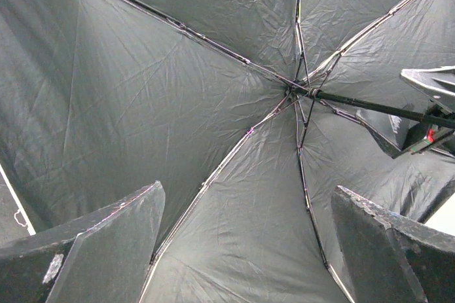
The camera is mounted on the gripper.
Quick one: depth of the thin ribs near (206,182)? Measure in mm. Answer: Around 435 mm.
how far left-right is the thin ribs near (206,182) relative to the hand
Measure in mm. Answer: Left: 64 mm.
